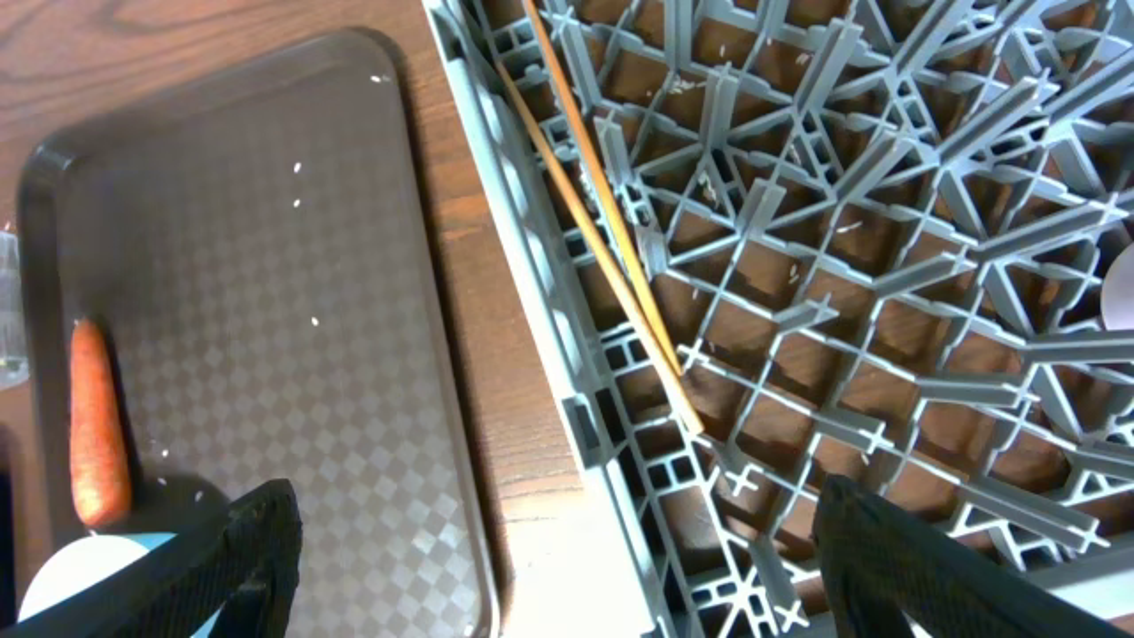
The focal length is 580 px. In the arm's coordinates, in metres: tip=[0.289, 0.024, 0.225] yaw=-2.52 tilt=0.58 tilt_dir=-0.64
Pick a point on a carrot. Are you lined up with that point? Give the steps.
Carrot: at (100, 470)
Where the gripper would land: (644, 430)
Error right in the image ≈ -0.348 m
Error up in the image ≈ -0.034 m
Image right, in the arm's axes = (cos(yaw), sin(yaw)) = (cos(-2.52), sin(-2.52)) = (-0.813, -0.582)
Image up, in the arm's axes = (-sin(yaw), cos(yaw)) = (0.582, -0.813)
Move = error right · image right + error up · image up = -0.348 · (-0.813, -0.582) + (-0.034) · (0.582, -0.813) = (0.263, 0.230) m
Goal = tip + move = (0.289, 0.024) + (0.263, 0.230) = (0.552, 0.254) m
Length of the move = √(0.263² + 0.230²) = 0.349 m
Lined up (within 0.02 m)? 0.349 ≥ 0.02, so no
